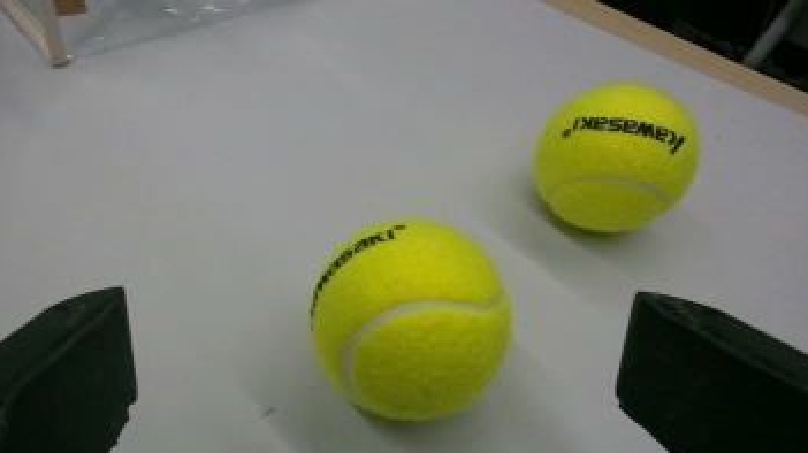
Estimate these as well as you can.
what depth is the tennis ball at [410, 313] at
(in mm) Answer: 139 mm
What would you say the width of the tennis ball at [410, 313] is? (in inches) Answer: 2.4 in
